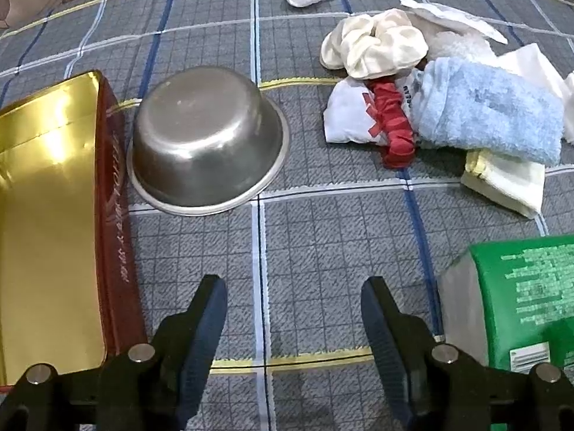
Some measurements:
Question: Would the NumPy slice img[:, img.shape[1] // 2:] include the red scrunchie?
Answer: yes

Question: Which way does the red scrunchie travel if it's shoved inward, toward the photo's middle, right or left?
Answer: left

